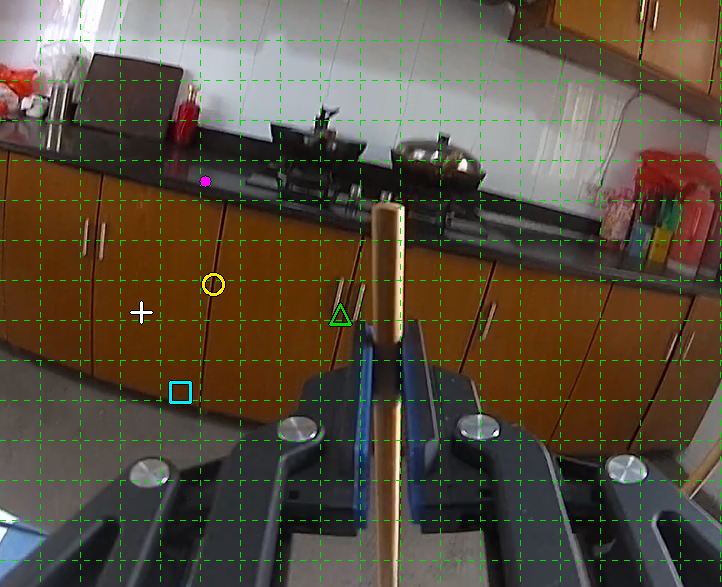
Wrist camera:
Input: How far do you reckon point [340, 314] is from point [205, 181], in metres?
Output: 0.52
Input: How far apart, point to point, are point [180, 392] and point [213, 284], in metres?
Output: 0.39
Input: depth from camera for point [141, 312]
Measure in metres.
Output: 1.30
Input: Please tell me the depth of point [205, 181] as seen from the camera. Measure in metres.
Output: 1.23
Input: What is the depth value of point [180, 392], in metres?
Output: 1.41
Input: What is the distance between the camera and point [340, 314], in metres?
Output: 1.32
